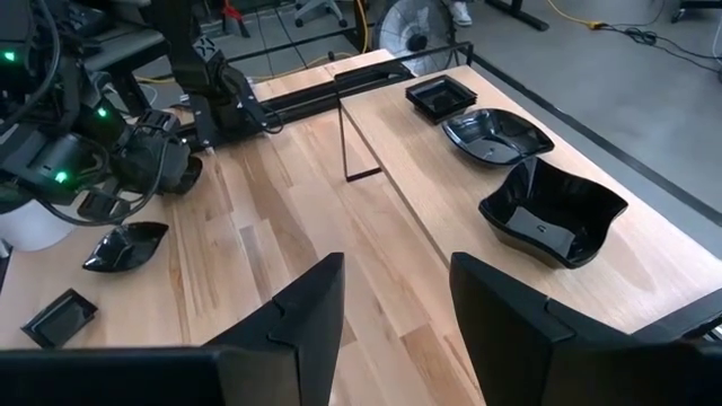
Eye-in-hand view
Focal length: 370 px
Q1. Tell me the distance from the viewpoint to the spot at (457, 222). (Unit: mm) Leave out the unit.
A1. 334

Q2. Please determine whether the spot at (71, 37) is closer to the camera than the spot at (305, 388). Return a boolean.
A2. False

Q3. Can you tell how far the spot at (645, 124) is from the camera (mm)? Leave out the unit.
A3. 1985

